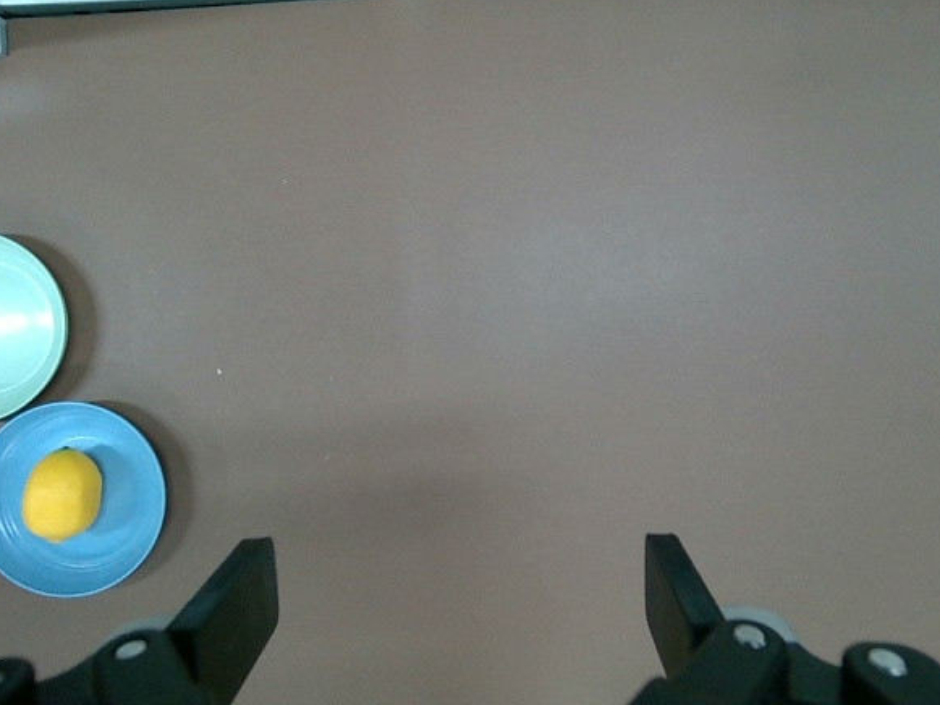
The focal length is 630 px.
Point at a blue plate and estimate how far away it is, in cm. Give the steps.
Pixel: (130, 531)
Edge pixels: (73, 403), (73, 597)
Size in pixels = 597 - 403 = 194 px
True size ≈ 19.7 cm
Depth = focal length · true size / size in pixels = 630 · 19.7 / 194 = 64.0 cm
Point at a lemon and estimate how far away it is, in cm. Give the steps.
Pixel: (62, 495)
Edge pixels: (52, 540), (74, 450)
Size in pixels = √((74 - 52)² + (540 - 450)²) = 93 px
True size ≈ 8.6 cm
Depth = focal length · true size / size in pixels = 630 · 8.6 / 93 = 58.3 cm
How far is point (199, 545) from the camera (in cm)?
65.5
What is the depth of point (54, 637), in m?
0.657
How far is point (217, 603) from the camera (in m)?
0.119
